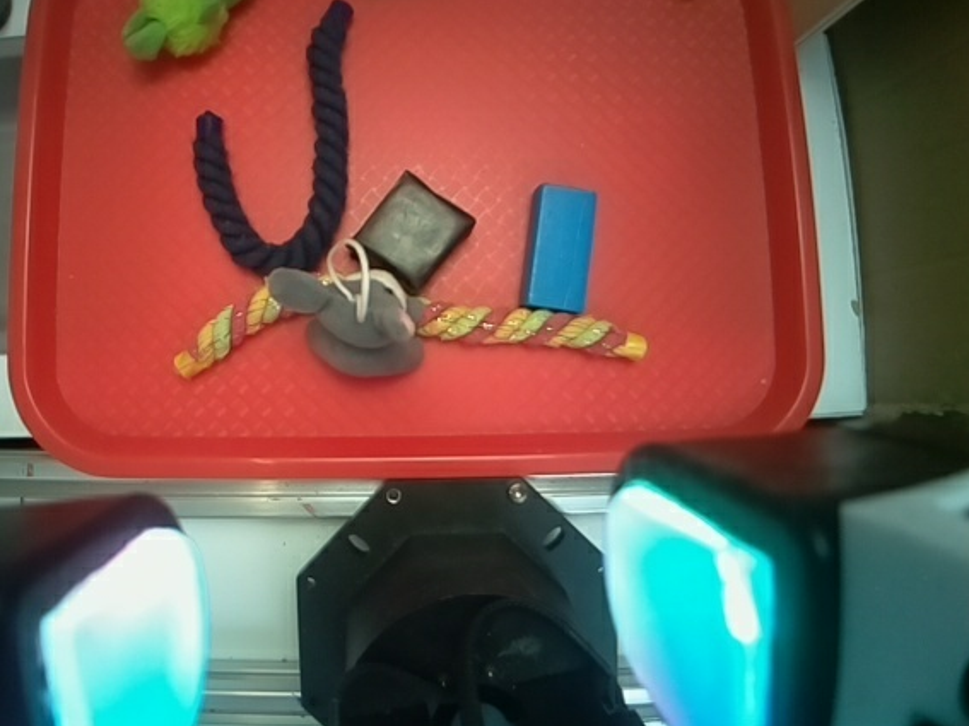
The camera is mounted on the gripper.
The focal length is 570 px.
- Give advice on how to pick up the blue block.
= Grip it across its two long sides and lift it straight up, keeping clear of the rope next to it.
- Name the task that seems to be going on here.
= picking objects from a tray
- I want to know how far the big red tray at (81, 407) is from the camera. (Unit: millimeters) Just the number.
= 282
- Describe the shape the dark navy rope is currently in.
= bent into a U shape
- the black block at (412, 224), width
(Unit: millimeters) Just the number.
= 41
